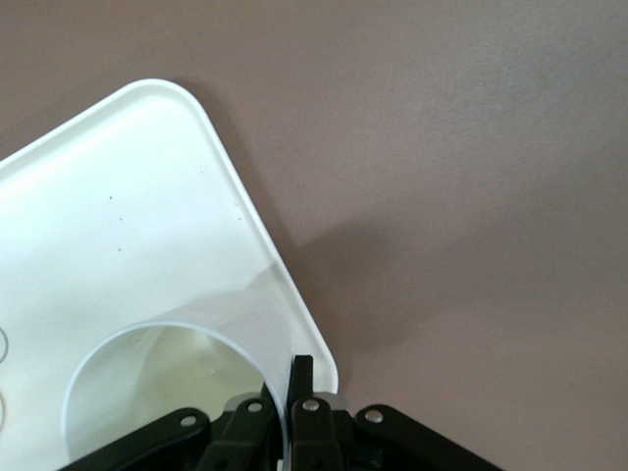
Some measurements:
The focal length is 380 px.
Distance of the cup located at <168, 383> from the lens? 0.176 m
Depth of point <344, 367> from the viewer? 0.230 m
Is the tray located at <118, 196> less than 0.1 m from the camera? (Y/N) N
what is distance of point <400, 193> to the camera 0.215 m
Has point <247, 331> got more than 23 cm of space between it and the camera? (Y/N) N
